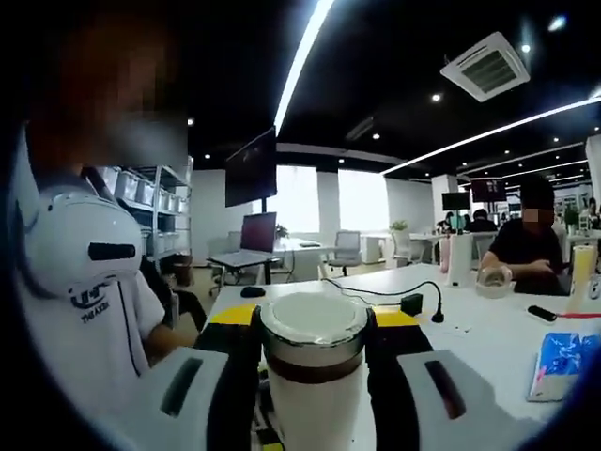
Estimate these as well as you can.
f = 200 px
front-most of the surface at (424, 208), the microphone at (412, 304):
the microphone at (412, 304)
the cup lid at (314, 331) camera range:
0.08 meters
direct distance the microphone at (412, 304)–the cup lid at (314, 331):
0.51 meters
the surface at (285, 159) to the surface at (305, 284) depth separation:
4.06 meters
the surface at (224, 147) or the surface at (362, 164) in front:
the surface at (224, 147)
